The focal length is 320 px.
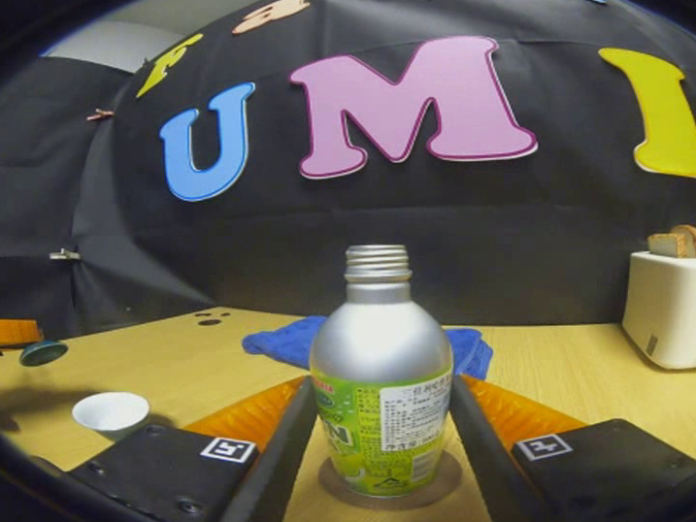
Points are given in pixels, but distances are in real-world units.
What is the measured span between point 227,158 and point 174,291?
0.42 metres

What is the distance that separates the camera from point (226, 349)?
506mm

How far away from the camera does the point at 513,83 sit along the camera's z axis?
0.34 meters

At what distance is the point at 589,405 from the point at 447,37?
59.0 centimetres

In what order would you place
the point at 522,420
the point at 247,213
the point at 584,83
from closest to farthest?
the point at 522,420 < the point at 584,83 < the point at 247,213

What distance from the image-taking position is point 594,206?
338 millimetres

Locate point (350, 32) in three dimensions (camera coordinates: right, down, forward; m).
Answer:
(-0.011, -0.456, 0.404)

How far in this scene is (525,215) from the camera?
38.9 centimetres

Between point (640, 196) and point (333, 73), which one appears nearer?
point (640, 196)

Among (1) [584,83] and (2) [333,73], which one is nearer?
(1) [584,83]

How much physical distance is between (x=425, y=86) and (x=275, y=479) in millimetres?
508

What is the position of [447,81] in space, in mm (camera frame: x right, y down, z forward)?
(138, -305, 373)

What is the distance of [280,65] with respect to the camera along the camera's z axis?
46.8 centimetres

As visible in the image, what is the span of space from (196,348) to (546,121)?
0.72 meters

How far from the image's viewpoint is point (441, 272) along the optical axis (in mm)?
468

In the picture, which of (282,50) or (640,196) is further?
(282,50)

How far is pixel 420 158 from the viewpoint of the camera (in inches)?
16.68

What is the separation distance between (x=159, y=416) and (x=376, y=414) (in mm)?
309

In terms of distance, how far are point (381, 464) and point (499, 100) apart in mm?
487

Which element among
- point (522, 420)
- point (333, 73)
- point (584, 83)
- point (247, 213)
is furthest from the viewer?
point (247, 213)

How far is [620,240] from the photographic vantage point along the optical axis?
331 millimetres

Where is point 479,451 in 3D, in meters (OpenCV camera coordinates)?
(0.046, 0.080, 0.086)

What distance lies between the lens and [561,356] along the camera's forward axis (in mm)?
320
